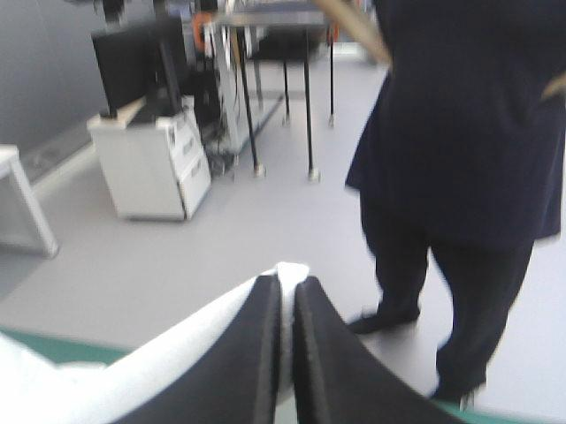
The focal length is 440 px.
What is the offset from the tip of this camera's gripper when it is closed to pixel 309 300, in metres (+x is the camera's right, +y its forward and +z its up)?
(0.005, -0.021, 0.007)

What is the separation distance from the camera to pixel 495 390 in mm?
1342

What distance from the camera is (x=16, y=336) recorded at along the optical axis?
2.264 feet

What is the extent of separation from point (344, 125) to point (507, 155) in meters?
2.602

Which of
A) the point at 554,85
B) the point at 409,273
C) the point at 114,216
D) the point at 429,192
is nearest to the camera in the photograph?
the point at 554,85

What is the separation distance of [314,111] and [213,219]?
1570 millimetres

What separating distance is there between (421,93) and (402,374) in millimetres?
1051

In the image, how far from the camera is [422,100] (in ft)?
2.427

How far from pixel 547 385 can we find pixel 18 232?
2292 millimetres

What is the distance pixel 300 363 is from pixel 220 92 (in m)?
2.723

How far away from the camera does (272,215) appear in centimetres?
232.0

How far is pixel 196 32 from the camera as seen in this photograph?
2.277 meters

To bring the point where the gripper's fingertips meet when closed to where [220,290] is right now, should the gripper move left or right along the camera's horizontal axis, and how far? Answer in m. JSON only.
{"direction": "left", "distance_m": 0.263}

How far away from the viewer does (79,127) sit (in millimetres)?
3285

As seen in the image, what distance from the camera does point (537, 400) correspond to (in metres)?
1.305

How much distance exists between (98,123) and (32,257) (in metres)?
0.749

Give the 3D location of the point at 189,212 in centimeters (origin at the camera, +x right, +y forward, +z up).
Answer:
(-49.4, 233.4, -11.1)

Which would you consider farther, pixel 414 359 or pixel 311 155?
pixel 311 155

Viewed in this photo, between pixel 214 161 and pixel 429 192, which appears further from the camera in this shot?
pixel 214 161

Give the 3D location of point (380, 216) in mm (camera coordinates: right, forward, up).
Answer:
(231, 1025, -59)

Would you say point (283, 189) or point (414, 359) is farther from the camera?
point (283, 189)

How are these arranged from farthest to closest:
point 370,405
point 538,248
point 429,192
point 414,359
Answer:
point 538,248, point 414,359, point 429,192, point 370,405

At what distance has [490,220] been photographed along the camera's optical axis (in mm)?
782

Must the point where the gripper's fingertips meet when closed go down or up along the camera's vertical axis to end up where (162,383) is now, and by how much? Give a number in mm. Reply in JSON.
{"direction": "down", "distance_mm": 23}

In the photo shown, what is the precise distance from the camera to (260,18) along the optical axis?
6.894 ft

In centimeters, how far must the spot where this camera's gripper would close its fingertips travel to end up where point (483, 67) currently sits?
65.4

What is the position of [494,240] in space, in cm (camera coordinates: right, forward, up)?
(38.6, 79.9, -8.9)
